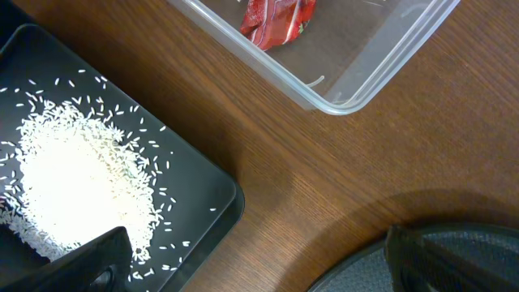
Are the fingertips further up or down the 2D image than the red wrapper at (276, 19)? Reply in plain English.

In the 2D image, the fingertips appear further down.

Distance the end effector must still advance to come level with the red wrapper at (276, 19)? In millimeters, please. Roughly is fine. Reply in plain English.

Moving straight along its axis, the tool tip reaches the level of the red wrapper at (276, 19) after 169 mm.

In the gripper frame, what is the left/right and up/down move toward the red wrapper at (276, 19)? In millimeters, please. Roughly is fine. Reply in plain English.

The sideways and vertical offset from the gripper's axis to the red wrapper at (276, 19) is 14 mm right and 72 mm up.

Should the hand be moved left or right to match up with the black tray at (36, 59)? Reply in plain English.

With respect to the fingers, the black tray at (36, 59) is located on the left.

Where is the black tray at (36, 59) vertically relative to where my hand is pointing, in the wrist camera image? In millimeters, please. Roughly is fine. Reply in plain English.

The up/down offset of the black tray at (36, 59) from the tool axis, in the gripper's own frame, is 39 mm up.

